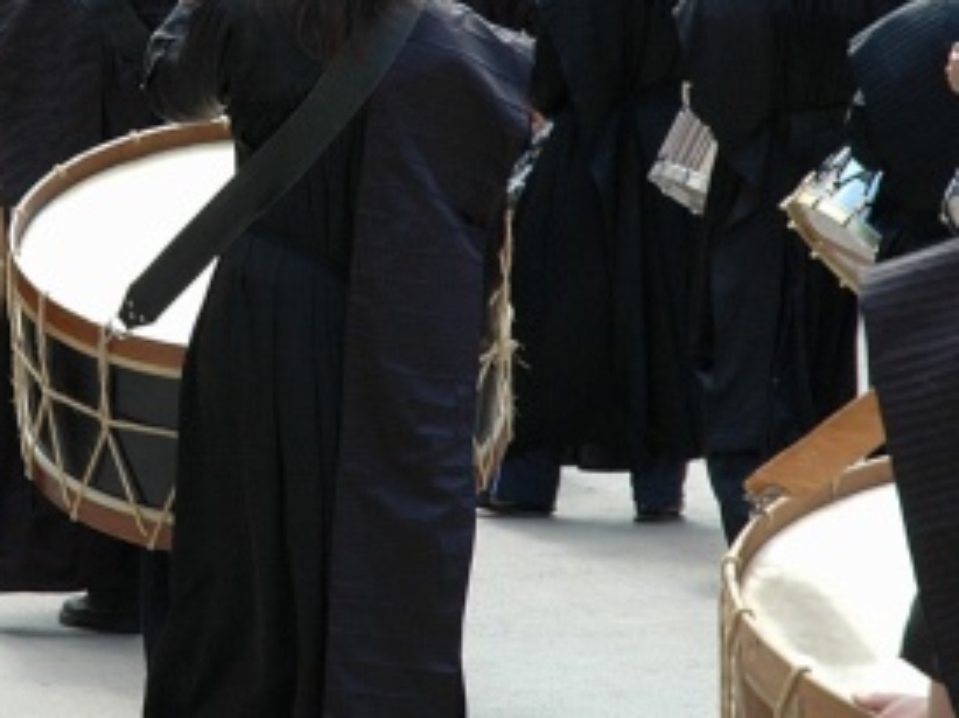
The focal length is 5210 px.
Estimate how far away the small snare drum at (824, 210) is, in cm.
1066.0
